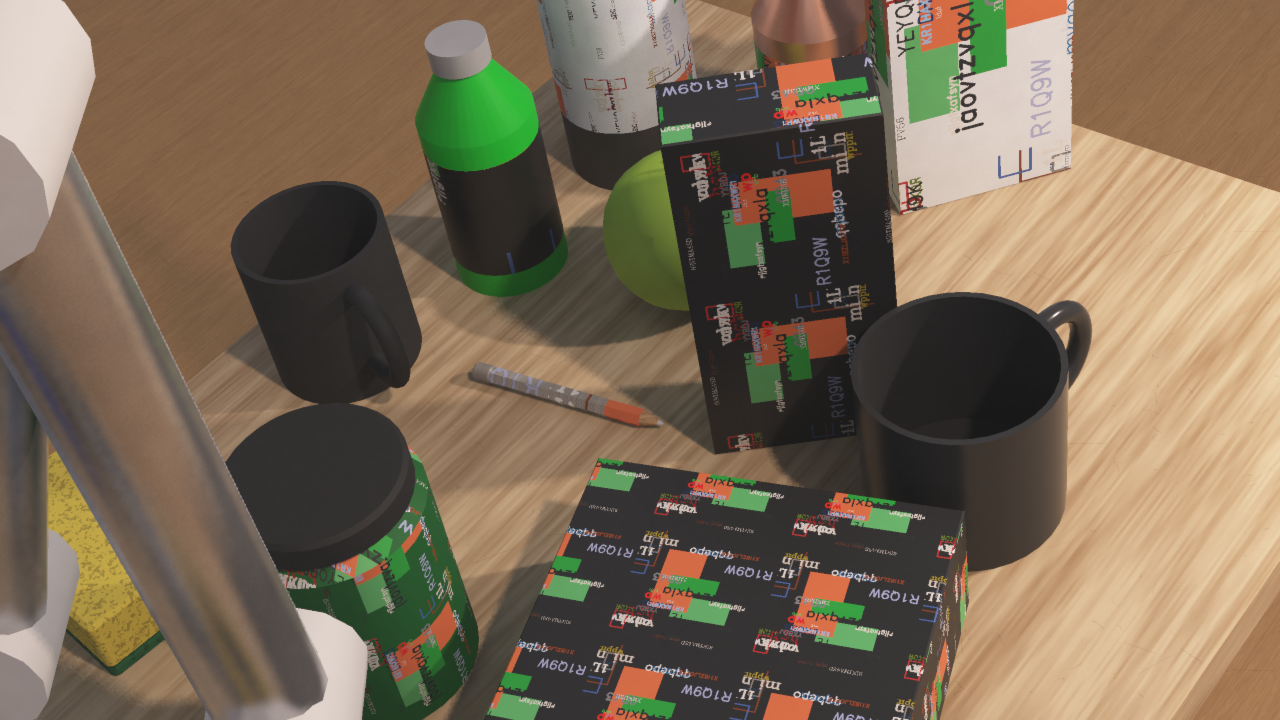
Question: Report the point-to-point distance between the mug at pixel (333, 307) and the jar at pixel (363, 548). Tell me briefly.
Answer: ~20.7 cm

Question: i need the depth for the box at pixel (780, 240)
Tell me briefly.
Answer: 78.8 cm.

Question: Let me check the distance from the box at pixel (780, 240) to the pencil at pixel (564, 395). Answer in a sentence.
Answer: My estimate is 16.8 cm.

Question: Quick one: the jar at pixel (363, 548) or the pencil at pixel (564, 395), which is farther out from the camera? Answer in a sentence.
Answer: The farther one is the pencil.

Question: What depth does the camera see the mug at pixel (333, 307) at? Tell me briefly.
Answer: 89.7 cm from the camera.

